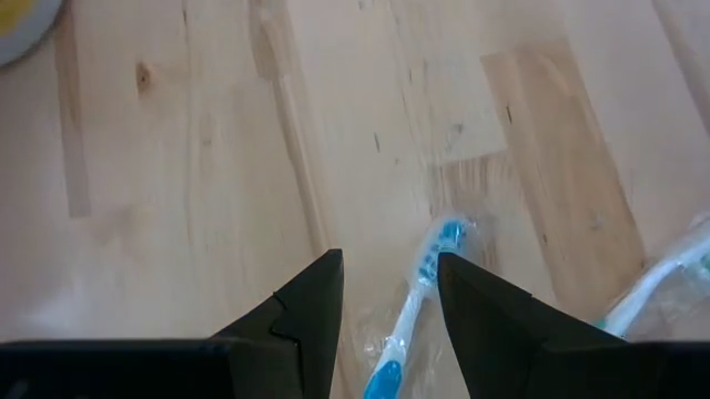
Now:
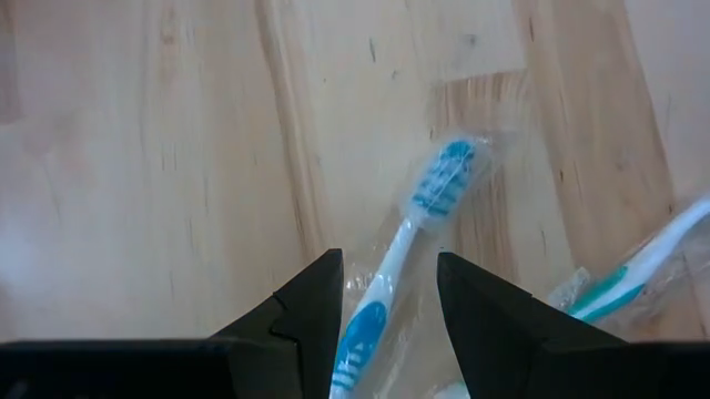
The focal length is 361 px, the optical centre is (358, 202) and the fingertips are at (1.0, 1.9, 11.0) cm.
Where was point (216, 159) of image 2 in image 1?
[250, 240]
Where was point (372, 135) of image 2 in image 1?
[381, 216]
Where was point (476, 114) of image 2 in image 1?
[468, 191]
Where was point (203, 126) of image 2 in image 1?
[238, 213]
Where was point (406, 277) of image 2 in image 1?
[417, 339]
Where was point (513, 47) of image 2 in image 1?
[494, 132]
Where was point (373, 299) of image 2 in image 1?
[389, 359]
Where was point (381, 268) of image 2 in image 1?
[395, 332]
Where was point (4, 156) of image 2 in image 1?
[77, 246]
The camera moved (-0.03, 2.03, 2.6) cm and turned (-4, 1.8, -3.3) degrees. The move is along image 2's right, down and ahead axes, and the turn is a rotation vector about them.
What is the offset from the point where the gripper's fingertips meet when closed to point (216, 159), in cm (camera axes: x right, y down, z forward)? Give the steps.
Match in image 1: (250, 240)
Lens distortion: small
Corrected for the turn = (250, 240) rotated by (4, -1.8, 3.3) degrees = (237, 208)
Disparity in y = 208 - 159 = 49 px
Pixels from centre = 208 - 202 = 6 px
Depth = (focal length × move down - pixels from centre × move ahead) / disparity = (361 × 2.03 - 6 × 2.6) / 49 = (732.83 - 15.6) / 49 = 717.23 / 49 = 14.6 cm
Right of the camera = (x - centre x) × depth / focal length = (216 - 358) × 14.6 / 361 = -5.7 cm
Down from the camera = (y - centre y) × depth / focal length = (159 - 202) × 14.6 / 361 = -1.7 cm
Offset = (right, down, depth) - fingertips = (-5.7, -1.7, 14.6) - (1.0, 1.9, 11.0) = (-6.7, -3.6, 3.6) cm
Is that point where the fingertips would close? no
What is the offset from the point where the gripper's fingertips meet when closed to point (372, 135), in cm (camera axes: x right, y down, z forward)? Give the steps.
Match in image 1: (381, 216)
Lens distortion: small
Corrected for the turn = (381, 216) rotated by (4, -1.8, 3.3) degrees = (370, 192)
Disparity in y = 192 - 135 = 57 px
Pixels from centre = 192 - 202 = -10 px
Depth = (focal length × move down - pixels from centre × move ahead) / disparity = (361 × 2.03 - (-10) × 2.6) / 57 = (732.83 - (-26)) / 57 = 758.83 / 57 = 13.3 cm
Right of the camera = (x - centre x) × depth / focal length = (372 - 358) × 13.3 / 361 = 0.5 cm
Down from the camera = (y - centre y) × depth / focal length = (135 - 202) × 13.3 / 361 = -2.5 cm
Offset = (right, down, depth) - fingertips = (0.5, -2.5, 13.3) - (1.0, 1.9, 11.0) = (-0.5, -4.4, 2.3) cm
Is that point where the fingertips would close? no
